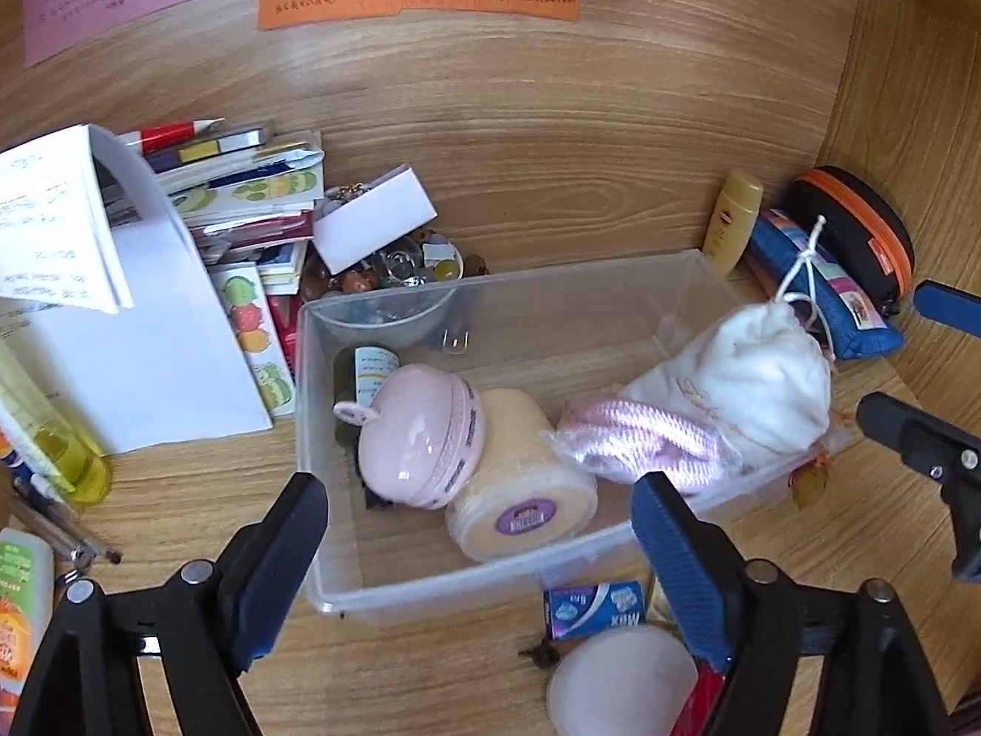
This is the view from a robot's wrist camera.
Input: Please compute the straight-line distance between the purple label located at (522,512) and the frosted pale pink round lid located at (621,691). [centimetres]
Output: Approximately 9.2 centimetres.
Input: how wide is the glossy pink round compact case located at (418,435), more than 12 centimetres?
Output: No.
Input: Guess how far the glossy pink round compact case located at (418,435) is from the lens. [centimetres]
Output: Approximately 17.3 centimetres.
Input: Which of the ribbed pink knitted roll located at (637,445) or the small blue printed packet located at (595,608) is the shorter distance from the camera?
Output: The ribbed pink knitted roll.
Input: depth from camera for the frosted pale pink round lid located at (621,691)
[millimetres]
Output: Approximately 145 millimetres.
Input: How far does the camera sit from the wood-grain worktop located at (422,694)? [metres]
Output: Approximately 0.166 metres.
